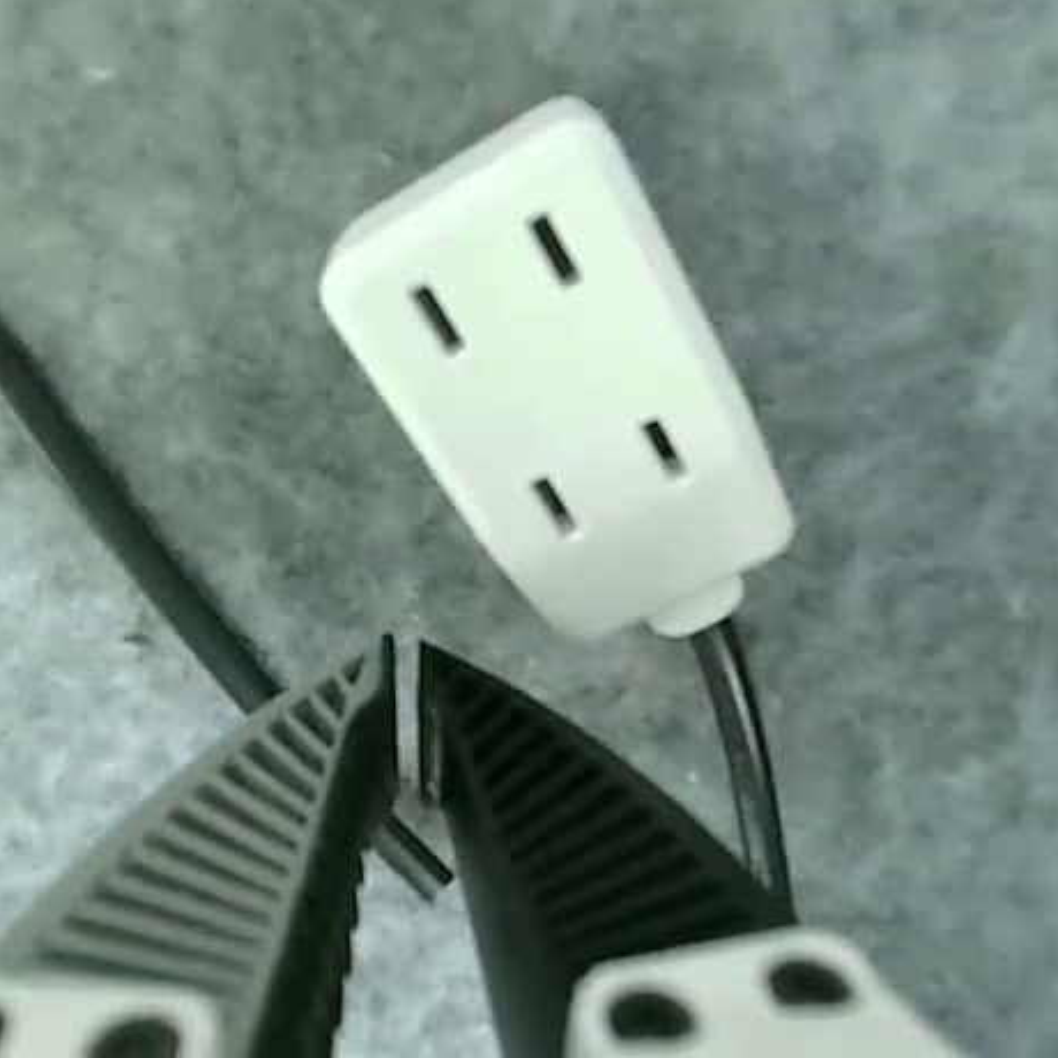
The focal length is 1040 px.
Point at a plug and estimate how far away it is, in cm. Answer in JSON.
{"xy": [514, 300], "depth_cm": 9.3}
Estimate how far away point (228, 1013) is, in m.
0.072
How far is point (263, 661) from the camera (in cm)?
13.1
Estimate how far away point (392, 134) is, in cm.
11.0
